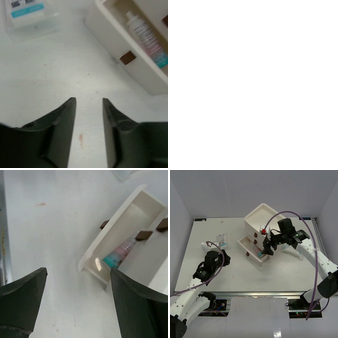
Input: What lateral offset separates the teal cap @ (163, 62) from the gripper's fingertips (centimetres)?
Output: right: 17.1 centimeters
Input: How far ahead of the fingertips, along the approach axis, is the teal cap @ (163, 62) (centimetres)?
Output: 16.7 centimeters
